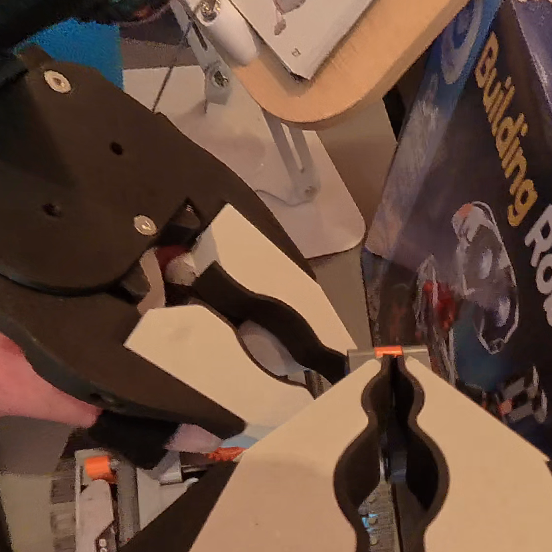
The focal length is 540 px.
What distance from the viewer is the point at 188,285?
0.659 ft

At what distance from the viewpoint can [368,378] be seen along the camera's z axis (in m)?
0.117

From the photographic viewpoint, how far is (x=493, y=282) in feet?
0.692

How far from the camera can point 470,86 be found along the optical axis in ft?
0.842

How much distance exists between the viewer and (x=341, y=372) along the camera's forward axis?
200 mm

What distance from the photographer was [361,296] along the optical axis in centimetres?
42.1

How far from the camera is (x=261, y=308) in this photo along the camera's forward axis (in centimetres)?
19.1

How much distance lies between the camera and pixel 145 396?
0.149 metres

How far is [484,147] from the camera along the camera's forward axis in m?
0.235
